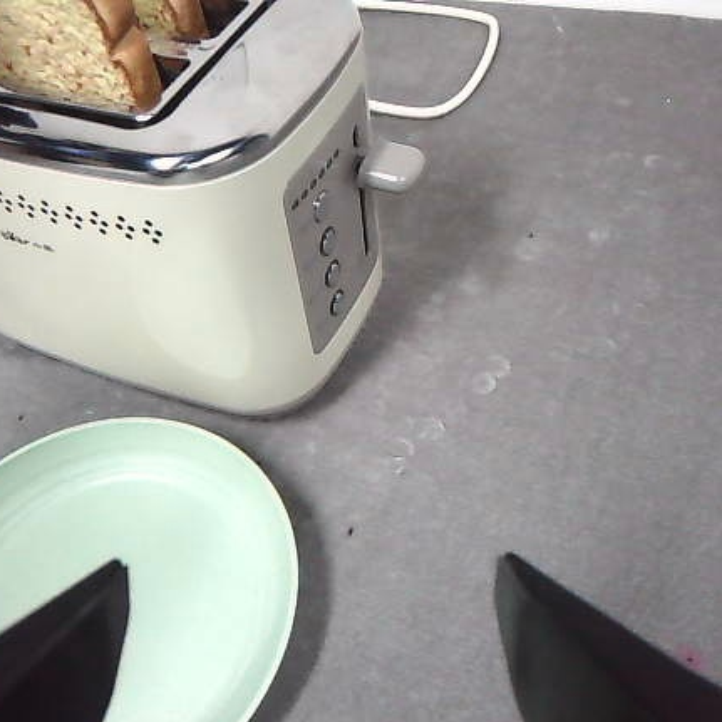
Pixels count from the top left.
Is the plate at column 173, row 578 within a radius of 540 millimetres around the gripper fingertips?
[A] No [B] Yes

B

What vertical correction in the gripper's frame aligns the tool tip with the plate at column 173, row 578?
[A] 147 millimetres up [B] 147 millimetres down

B

